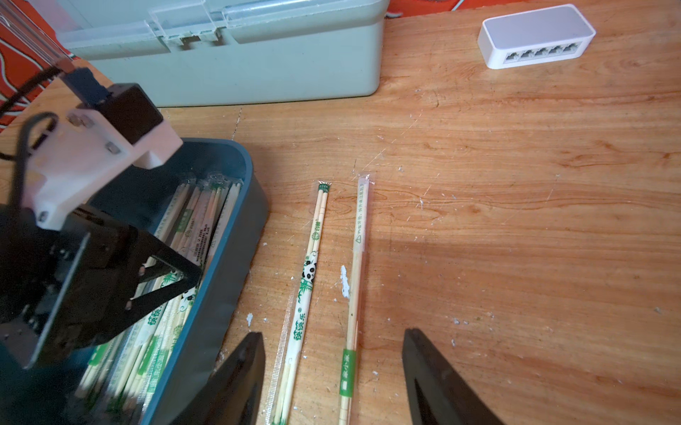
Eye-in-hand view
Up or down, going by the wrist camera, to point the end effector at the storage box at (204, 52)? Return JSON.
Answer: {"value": "up"}
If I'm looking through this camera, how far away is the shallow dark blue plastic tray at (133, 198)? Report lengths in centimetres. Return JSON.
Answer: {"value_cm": 26.2}
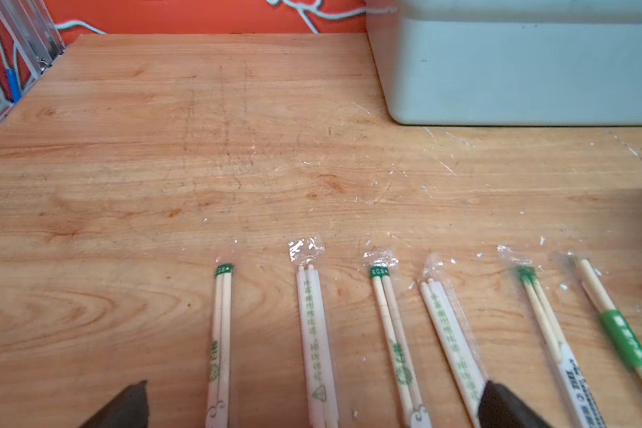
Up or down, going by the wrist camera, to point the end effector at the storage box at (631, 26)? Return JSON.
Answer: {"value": "up"}
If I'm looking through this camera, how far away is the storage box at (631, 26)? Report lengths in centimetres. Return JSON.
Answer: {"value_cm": 21.7}
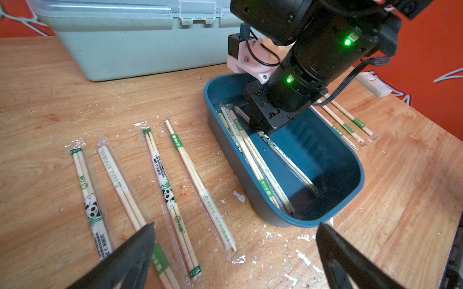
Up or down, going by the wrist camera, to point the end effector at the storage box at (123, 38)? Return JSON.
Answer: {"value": "up"}
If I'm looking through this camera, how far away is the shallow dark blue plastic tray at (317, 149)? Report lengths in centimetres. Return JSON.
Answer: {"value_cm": 27.7}
